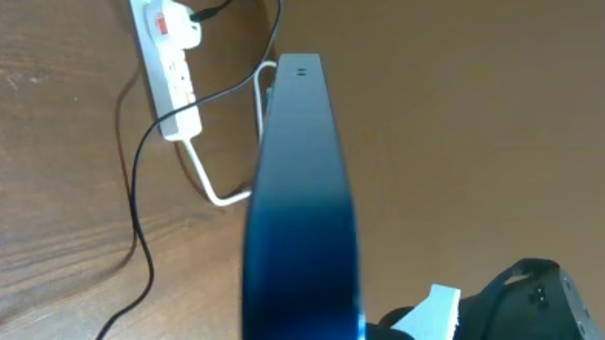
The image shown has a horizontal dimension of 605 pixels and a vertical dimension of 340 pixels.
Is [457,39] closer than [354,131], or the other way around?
[457,39]

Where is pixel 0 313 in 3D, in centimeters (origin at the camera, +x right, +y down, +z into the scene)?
(-21.7, 10.3, 34.9)

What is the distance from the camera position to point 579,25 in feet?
2.62

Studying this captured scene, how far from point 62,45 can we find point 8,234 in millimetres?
187

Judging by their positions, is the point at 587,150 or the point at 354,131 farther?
the point at 354,131

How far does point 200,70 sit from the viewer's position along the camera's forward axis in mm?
700

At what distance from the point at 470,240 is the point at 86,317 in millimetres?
666

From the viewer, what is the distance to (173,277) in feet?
1.80

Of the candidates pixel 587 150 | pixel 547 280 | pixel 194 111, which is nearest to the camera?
pixel 547 280

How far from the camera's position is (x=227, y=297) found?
2.121 ft

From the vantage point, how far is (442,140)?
0.88 meters

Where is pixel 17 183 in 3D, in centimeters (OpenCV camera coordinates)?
(-22.1, 1.1, 38.8)

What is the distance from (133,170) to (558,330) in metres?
0.42

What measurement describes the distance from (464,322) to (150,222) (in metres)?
0.37

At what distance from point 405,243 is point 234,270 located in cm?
36.9

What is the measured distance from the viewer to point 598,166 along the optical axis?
80.4 cm

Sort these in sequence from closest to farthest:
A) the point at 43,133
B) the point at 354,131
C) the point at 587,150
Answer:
the point at 43,133, the point at 587,150, the point at 354,131

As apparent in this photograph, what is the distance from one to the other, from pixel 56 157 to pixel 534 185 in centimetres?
72.7

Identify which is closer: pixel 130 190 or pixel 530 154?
pixel 130 190

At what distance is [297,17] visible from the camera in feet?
3.13

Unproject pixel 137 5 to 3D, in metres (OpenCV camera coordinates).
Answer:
(-0.184, -0.183, 0.575)

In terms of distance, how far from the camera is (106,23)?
530 millimetres

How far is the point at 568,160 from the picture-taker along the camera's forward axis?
2.681 ft
